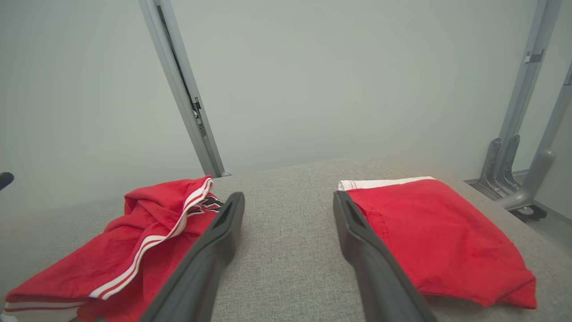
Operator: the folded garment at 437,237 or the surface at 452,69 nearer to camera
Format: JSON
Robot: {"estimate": "folded garment at 437,237"}
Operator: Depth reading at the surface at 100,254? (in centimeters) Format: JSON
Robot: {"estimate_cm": 20.6}
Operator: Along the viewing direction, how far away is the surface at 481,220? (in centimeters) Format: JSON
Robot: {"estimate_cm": 21.9}
